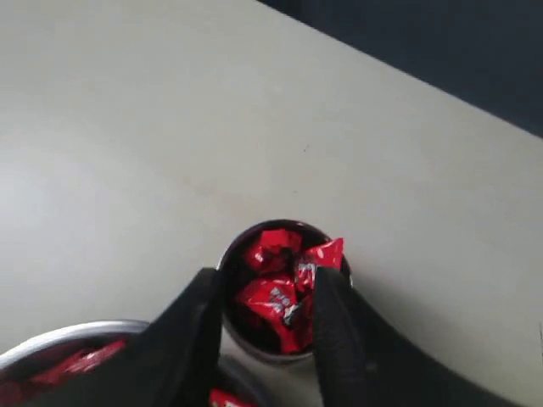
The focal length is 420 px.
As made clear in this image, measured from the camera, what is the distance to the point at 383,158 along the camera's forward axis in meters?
0.30

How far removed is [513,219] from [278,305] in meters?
0.18

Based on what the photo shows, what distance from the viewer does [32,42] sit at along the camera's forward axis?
35.8 centimetres

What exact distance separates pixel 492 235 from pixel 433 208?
4.0cm

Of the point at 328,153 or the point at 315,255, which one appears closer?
the point at 315,255

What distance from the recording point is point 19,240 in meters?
0.29

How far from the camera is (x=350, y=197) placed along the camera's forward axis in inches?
11.37

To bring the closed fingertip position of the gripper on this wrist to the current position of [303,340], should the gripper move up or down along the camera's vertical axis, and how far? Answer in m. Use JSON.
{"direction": "down", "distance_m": 0.037}

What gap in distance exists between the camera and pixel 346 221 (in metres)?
0.28

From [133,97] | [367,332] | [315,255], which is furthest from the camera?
[133,97]

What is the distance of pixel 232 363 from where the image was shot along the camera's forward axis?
0.731 feet

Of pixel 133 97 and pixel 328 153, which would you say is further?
pixel 133 97

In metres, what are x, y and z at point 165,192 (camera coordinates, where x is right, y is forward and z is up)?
(-0.074, 0.298, -0.005)

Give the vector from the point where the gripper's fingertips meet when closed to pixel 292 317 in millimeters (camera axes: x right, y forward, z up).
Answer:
(10, 65, -26)

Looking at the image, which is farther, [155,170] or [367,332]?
[155,170]

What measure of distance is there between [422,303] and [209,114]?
0.653 feet

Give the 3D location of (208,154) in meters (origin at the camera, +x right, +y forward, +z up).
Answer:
(-0.046, 0.307, 0.023)

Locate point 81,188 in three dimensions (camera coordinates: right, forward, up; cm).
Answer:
(-13.6, 30.3, -0.2)

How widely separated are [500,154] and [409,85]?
0.268 ft

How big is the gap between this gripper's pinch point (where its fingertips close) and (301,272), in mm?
76

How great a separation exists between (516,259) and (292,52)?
21.9 centimetres

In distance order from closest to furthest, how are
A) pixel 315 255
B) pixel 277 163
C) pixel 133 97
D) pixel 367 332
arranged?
pixel 367 332
pixel 315 255
pixel 277 163
pixel 133 97

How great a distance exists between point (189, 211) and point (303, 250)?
0.11 m

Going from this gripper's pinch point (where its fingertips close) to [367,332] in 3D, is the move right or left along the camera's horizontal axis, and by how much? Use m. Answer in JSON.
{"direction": "right", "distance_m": 0.020}

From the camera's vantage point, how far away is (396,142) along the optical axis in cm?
30.3

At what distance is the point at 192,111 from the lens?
12.68 inches

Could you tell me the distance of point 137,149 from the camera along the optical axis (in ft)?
1.02
